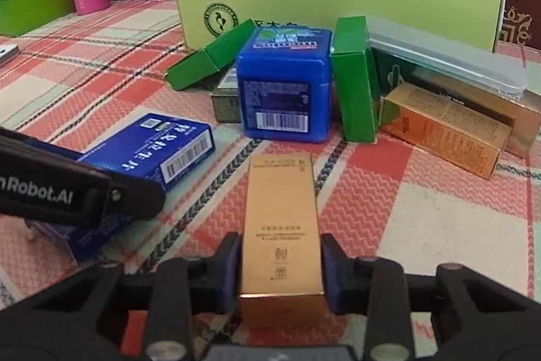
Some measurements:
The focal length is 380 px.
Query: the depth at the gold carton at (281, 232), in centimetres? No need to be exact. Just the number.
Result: 13
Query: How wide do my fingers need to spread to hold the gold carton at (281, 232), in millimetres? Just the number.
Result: 27
